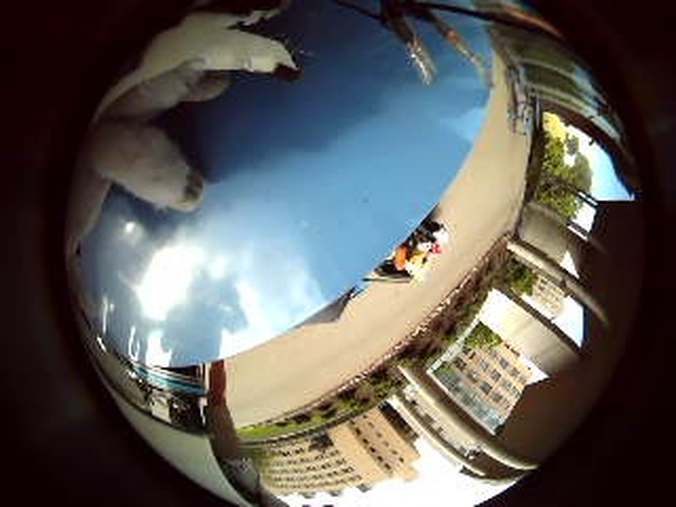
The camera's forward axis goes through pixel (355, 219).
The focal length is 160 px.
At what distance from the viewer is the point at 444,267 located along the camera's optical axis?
2484 mm

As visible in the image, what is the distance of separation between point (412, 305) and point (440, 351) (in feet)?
11.609

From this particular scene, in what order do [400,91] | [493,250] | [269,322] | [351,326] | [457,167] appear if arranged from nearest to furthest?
[400,91]
[269,322]
[457,167]
[351,326]
[493,250]

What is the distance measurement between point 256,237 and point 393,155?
0.368 feet

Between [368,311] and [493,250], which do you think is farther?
[493,250]

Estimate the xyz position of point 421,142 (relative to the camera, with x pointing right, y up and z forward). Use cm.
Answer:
(5.9, 7.9, 11.9)

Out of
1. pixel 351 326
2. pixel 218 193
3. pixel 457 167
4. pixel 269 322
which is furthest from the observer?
pixel 351 326

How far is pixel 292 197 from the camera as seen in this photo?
9.0cm

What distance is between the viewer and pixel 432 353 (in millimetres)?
4037

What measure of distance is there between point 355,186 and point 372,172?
17 mm

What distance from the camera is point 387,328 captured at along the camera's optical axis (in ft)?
8.062

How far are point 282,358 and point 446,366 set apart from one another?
6.376 meters

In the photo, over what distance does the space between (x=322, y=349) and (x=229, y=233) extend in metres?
2.203

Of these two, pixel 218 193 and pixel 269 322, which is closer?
pixel 218 193

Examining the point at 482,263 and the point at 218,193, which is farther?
the point at 482,263

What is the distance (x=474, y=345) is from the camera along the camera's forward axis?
4.355 metres

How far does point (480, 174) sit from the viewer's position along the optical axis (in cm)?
179.7

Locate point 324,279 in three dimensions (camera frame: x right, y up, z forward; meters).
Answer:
(-0.025, -0.039, 0.134)

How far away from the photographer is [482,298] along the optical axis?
434.3 centimetres

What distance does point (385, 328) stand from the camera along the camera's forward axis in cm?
241.3

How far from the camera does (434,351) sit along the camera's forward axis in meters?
4.060

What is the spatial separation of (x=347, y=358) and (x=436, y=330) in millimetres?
3196

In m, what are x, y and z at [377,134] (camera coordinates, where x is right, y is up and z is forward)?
(0.016, 0.068, 0.097)
